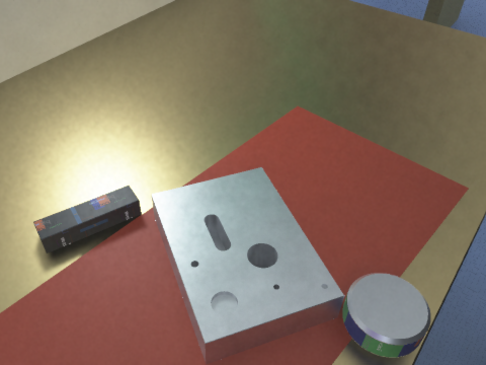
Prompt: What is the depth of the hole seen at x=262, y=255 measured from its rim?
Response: About 4 centimetres

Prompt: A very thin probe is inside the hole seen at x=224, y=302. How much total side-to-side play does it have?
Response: About 3 centimetres

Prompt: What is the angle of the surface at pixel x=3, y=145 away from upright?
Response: About 90 degrees

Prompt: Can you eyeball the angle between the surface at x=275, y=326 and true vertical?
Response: About 0 degrees

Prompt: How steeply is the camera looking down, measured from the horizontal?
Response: About 43 degrees

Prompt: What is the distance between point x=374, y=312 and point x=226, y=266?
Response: About 16 centimetres

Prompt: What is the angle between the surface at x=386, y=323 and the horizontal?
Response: About 0 degrees

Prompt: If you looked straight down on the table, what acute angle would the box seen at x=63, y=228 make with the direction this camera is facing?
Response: About 55 degrees

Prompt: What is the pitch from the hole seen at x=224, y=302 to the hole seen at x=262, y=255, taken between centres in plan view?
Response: About 7 centimetres

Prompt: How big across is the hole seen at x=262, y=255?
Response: About 3 centimetres

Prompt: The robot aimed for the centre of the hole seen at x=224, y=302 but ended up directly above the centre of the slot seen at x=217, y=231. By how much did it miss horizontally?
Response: About 9 centimetres

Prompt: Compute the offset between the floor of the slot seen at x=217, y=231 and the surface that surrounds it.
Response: About 3 centimetres

